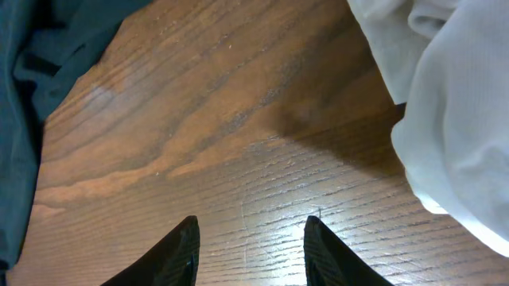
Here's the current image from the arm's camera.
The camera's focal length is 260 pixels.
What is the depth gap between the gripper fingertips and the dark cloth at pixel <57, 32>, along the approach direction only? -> around 5.7 inches
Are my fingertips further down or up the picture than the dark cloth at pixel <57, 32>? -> down
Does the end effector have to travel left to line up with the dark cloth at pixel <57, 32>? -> yes
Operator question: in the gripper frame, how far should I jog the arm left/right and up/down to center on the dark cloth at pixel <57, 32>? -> left: 6.0 inches / up: 2.6 inches
